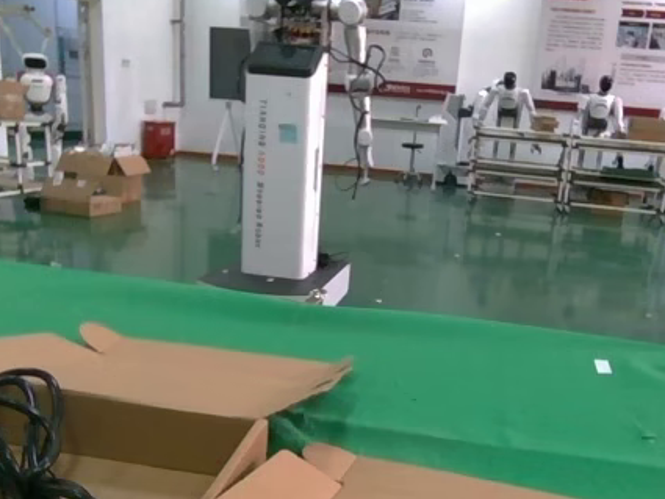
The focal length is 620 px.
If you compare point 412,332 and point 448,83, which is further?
point 448,83

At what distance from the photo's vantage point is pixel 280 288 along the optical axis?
2539 mm

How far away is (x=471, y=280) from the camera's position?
3.723 meters

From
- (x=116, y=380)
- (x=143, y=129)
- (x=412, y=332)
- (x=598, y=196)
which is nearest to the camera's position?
(x=116, y=380)

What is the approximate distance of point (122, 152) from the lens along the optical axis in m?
5.376

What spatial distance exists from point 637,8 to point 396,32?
2478 mm

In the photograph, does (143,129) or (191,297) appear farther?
(143,129)

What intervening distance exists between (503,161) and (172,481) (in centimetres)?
629.9

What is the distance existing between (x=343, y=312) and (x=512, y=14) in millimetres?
6369

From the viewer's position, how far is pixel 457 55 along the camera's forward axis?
6513 millimetres

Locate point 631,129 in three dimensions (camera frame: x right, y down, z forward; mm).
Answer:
(3044, -1233, 6022)

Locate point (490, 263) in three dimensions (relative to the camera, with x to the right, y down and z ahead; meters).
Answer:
(1.084, 0.097, 4.120)

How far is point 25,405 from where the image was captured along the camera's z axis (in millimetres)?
431

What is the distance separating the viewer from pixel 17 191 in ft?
16.690

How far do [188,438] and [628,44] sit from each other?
22.498ft

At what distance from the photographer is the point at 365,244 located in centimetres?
440.4

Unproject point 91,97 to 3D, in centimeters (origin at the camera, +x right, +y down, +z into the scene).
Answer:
(-242.0, -152.9, 654.0)

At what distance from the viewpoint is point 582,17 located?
20.278 feet

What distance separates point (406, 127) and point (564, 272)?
3.174 m

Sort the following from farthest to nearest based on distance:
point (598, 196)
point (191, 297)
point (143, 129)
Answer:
point (143, 129), point (598, 196), point (191, 297)

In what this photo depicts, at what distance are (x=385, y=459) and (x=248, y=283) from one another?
7.015ft

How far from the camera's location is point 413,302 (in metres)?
3.309

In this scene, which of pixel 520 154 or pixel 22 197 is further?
pixel 520 154
